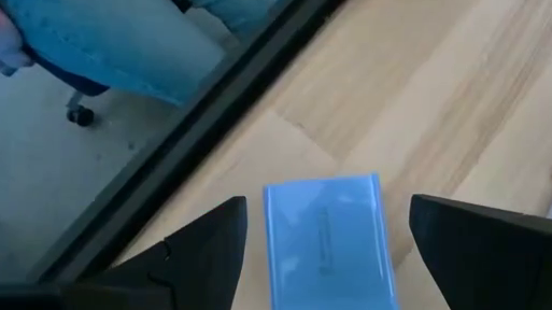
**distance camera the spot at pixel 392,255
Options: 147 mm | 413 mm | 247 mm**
147 mm

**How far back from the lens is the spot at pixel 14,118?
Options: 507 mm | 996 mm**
996 mm

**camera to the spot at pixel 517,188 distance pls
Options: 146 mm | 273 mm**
146 mm

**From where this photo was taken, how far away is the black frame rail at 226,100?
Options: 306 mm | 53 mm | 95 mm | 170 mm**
170 mm

